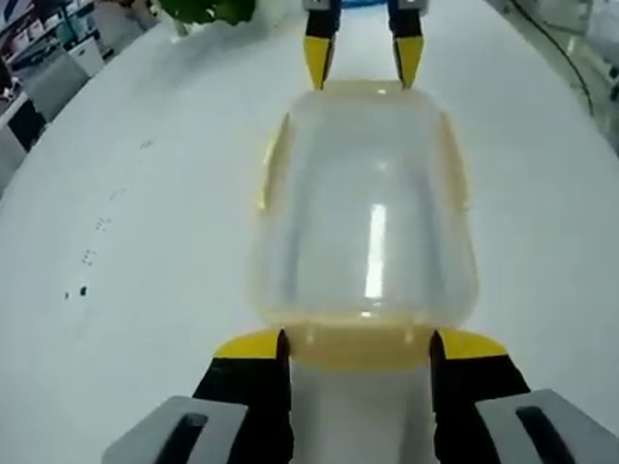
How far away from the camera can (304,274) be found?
0.20m

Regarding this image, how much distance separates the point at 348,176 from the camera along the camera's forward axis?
23.2cm

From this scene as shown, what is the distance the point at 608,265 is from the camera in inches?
5.97

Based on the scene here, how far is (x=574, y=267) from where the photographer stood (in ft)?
0.53

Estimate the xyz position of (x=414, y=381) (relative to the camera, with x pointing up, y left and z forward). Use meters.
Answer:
(-0.093, -0.059, 0.157)

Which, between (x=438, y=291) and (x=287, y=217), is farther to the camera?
(x=287, y=217)

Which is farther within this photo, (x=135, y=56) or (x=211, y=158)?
(x=135, y=56)

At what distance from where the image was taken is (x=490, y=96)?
11.09 inches

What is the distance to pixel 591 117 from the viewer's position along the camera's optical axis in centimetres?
23.2

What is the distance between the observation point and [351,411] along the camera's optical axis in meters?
0.16

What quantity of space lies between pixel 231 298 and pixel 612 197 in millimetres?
361

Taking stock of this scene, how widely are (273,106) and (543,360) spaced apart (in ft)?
1.21

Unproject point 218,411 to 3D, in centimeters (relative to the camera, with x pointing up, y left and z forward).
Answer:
(-4.6, 2.5, 6.4)

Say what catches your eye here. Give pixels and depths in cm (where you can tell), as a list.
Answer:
- white table (107, 276): 24.5 cm
- cable (539, 28)
- clear plastic food container (365, 225)

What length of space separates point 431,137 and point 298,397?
0.23m

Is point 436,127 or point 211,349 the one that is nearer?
point 211,349

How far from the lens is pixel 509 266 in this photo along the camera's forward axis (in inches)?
7.11

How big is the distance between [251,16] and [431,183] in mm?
491
